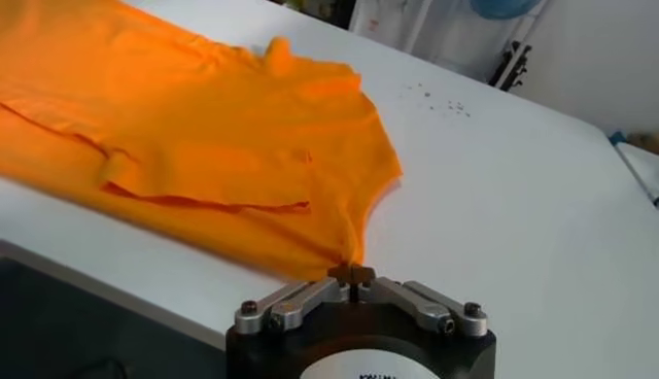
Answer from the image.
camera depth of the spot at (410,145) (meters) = 0.415
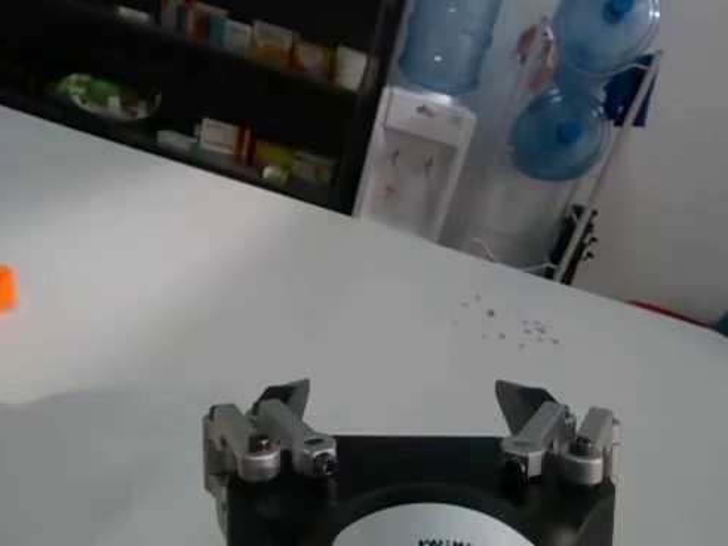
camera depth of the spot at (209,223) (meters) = 0.549
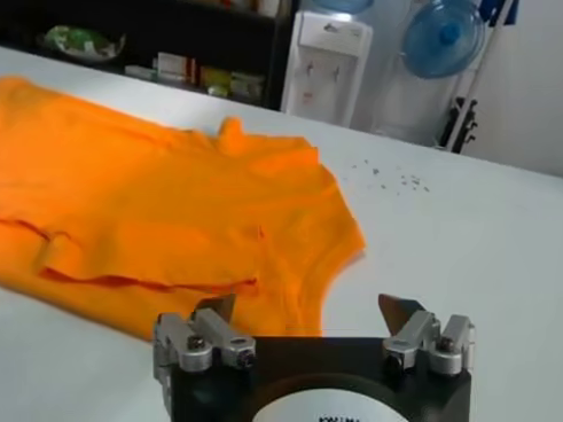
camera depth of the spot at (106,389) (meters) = 0.216
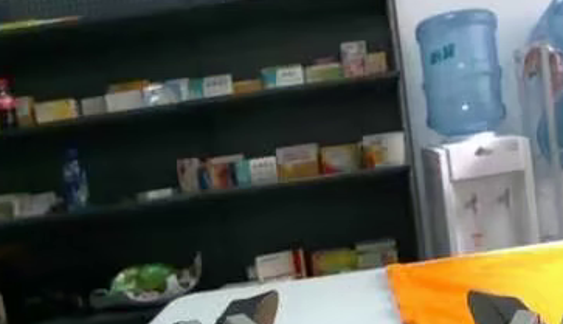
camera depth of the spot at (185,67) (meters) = 1.976
